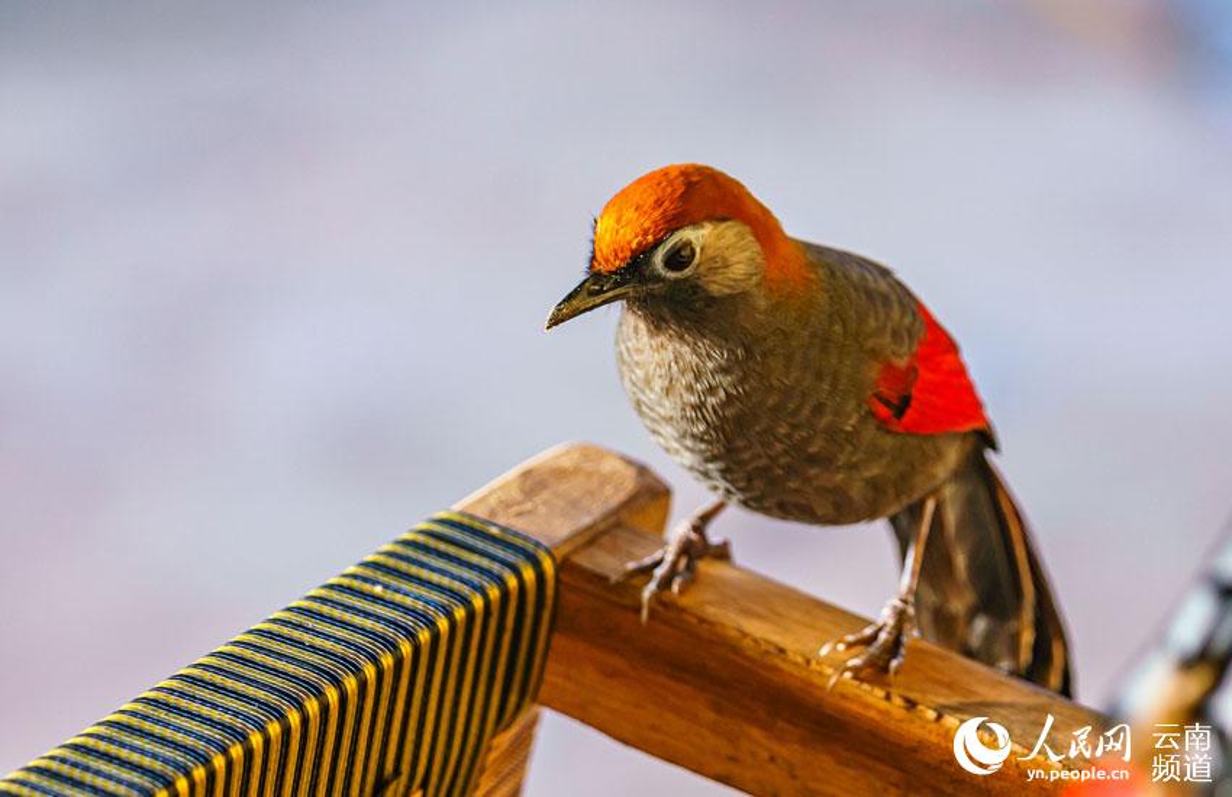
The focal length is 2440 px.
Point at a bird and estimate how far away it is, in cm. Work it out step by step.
Location: (816, 416)
Edges: (612, 199), (1068, 690)
Size in pixels = √((1068 − 612)² + (690 − 199)²) = 670 px
Real size ≈ 19.0 cm
Distance from the camera = focal length × real size / size in pixels = 2440 × 19.0 / 670 = 69.2 cm
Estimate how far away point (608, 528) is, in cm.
72.3
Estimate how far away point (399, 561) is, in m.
0.68
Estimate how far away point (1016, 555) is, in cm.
77.5
